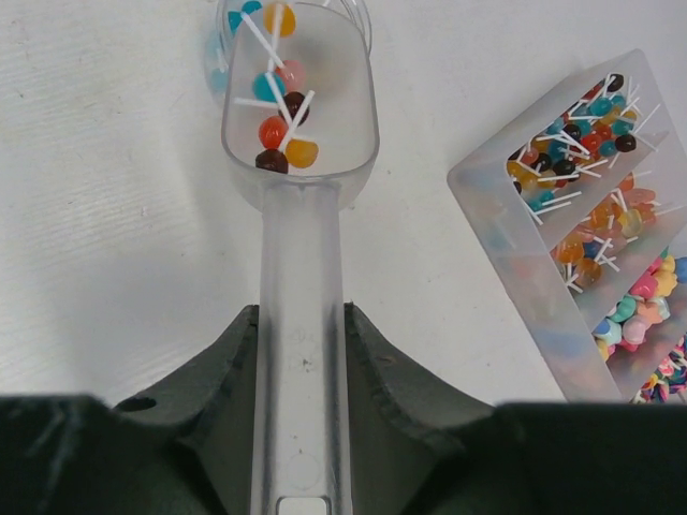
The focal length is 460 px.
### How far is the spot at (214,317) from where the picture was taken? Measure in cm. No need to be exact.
About 28 cm from the camera.

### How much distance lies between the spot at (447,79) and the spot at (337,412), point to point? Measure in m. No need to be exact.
About 0.31 m, straight-line.

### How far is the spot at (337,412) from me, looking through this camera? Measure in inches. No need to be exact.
Roughly 5 in.

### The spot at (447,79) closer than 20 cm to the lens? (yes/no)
no

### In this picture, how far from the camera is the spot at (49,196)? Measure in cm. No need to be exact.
Around 24 cm.

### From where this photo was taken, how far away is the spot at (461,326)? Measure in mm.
Estimated at 363 mm.

